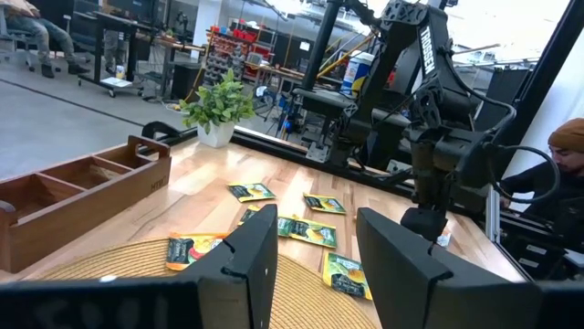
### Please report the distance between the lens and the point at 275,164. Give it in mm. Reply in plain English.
Approximately 740 millimetres.

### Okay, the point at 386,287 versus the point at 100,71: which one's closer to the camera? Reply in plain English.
Going with the point at 386,287.

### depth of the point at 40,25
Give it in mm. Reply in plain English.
3340 millimetres from the camera.

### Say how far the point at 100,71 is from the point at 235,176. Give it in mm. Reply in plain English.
I'd say 4043 millimetres.

